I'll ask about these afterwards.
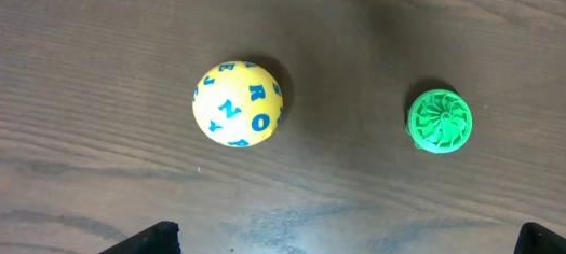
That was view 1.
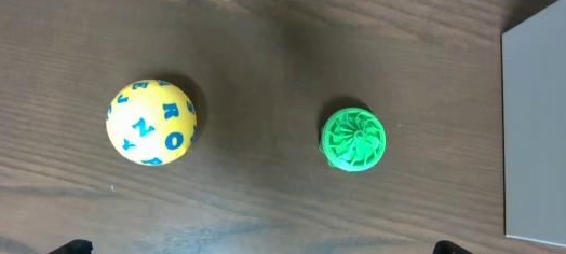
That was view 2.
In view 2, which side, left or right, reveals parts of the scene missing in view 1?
right

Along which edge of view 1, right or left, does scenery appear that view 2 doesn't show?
left

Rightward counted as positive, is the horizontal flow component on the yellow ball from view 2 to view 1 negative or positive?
positive

